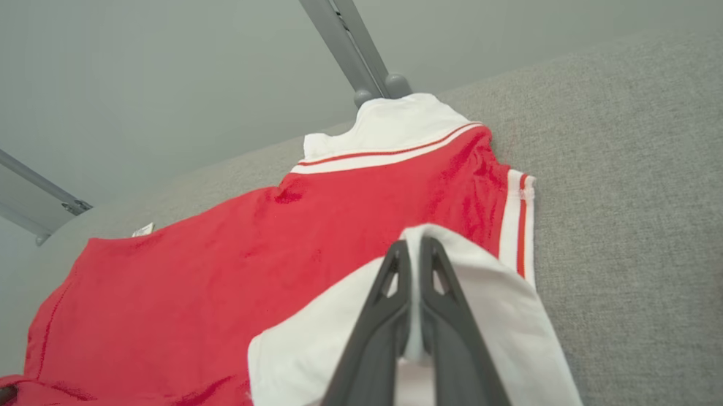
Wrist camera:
Question: distance camera pixel <626, 263>
Answer: Roughly 5.9 in

Question: Compare the depth of pixel <414, 16> and pixel <513, 225>; which is closer to the camera?
Answer: Pixel <513, 225>

Question: How much farther from the viewer is pixel <132, 189> than pixel <61, 345>?
Answer: Roughly 28.9 in

Question: Pixel <698, 373> is how far from the camera?
Answer: Roughly 4.5 in

